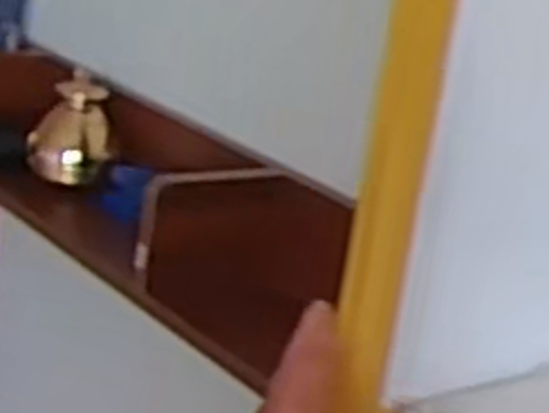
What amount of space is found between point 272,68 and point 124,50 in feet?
0.862

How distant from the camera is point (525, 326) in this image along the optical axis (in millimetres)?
422

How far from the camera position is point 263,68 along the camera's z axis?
1567 mm

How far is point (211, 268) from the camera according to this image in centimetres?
88.3

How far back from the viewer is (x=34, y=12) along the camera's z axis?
3.884 ft

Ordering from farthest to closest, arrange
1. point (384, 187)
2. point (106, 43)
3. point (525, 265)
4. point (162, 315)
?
point (106, 43)
point (162, 315)
point (525, 265)
point (384, 187)

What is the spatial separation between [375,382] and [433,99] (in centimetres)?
8.3

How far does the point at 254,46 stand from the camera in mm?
1561

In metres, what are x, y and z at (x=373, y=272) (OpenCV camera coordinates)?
(0.028, 0.019, 0.378)

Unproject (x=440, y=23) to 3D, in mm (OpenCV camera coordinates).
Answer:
(44, -49, 349)

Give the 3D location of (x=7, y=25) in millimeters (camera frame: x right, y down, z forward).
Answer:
(-240, -162, 1173)

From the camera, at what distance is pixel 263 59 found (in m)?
1.572

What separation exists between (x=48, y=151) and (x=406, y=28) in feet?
2.144

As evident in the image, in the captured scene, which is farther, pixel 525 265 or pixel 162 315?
pixel 162 315

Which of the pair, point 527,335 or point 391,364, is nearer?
point 391,364

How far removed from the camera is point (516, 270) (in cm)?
41.2

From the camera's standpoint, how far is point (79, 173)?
3.292 feet

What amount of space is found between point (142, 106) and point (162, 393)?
565 mm

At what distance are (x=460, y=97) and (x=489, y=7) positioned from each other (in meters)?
0.025

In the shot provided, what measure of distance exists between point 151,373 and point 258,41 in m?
0.415

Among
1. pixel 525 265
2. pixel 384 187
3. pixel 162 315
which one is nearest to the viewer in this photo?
pixel 384 187

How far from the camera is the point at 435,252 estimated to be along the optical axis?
0.377m

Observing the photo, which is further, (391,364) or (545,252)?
(545,252)
